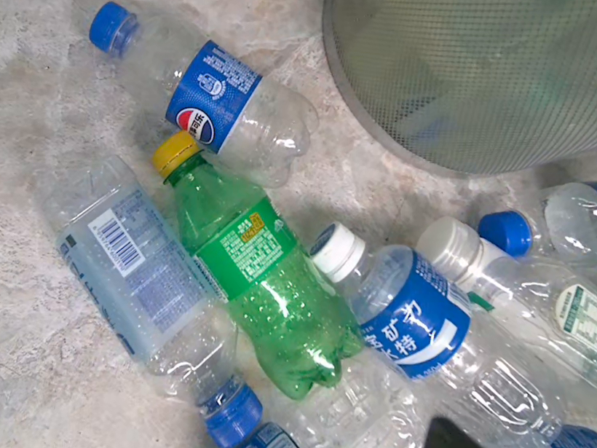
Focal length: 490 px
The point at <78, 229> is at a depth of 24.5 centimetres.
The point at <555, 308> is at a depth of 35.2 centimetres.
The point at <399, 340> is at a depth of 31.1 centimetres.
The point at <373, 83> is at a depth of 35.2 centimetres.
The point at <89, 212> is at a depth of 24.8 centimetres.
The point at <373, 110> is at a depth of 36.9 centimetres.
